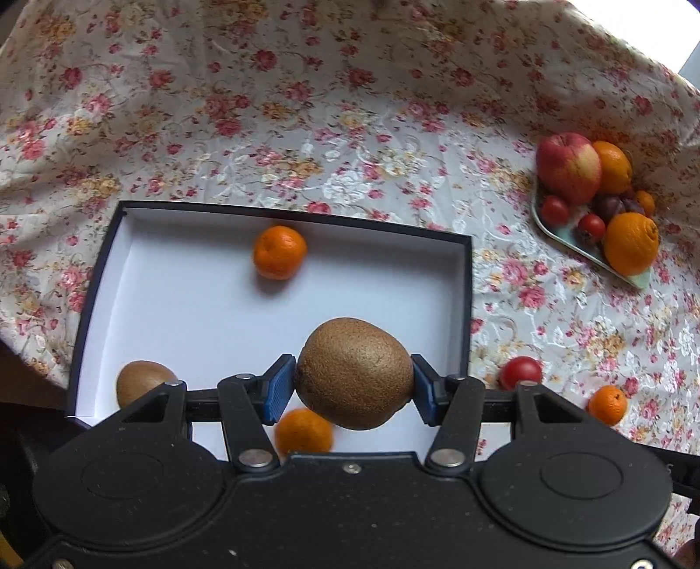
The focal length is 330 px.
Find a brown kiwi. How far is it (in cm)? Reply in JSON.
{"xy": [355, 372], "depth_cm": 12.0}
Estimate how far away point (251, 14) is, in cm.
23.6
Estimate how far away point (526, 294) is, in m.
0.27
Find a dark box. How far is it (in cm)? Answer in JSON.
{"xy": [466, 298], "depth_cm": 23.0}
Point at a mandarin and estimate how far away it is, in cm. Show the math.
Pixel: (280, 252)
Edges: (265, 278), (290, 227)
Size in pixels = sqrt((290 - 265)^2 + (278 - 227)^2) = 57 px
Physical size ≈ 4.3 cm
Depth = focal length * physical size / size in pixels = 330 * 4.3 / 57 = 24.9 cm
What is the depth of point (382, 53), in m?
0.30
